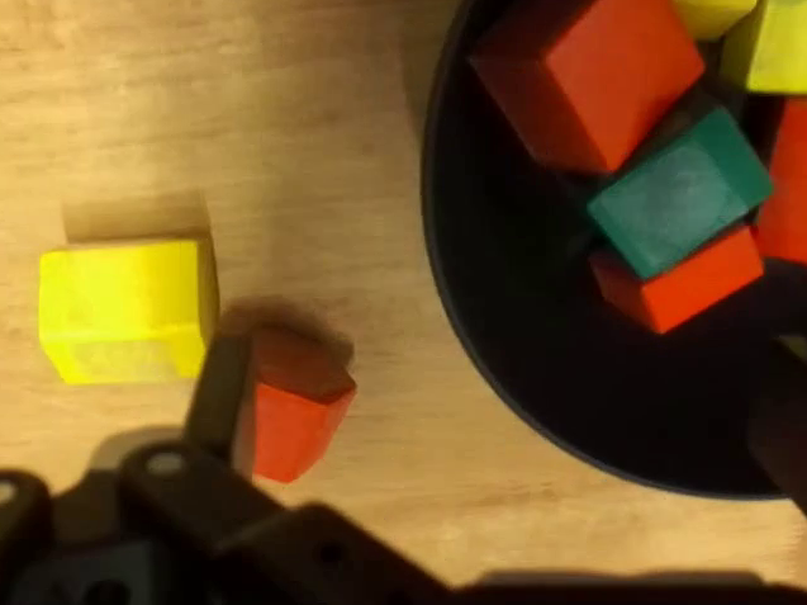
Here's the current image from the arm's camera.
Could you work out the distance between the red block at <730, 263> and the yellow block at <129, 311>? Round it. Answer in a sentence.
The Euclidean distance from the red block at <730, 263> to the yellow block at <129, 311> measures 15 centimeters.
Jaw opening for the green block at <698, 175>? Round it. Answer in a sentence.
The physical width of the green block at <698, 175> comes out to 4 centimeters.
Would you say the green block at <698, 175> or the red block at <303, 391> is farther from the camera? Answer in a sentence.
Of the two, the green block at <698, 175> and the red block at <303, 391>, the farther is the red block.
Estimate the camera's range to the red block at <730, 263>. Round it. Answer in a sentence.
The red block at <730, 263> sits 23 centimeters from the camera.
